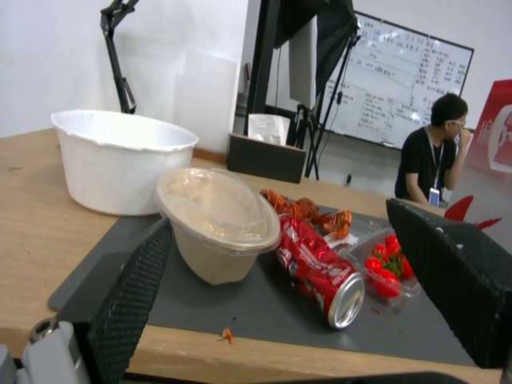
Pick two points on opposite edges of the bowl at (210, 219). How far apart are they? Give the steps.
True size ~ 13.2 cm
Edge pixels: (179, 249), (246, 185)
Size in pixels = sqrt((246 - 179)**2 + (249 - 185)**2) = 93 px
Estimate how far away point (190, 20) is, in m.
0.758
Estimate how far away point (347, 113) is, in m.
2.658
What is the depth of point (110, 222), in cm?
38.2
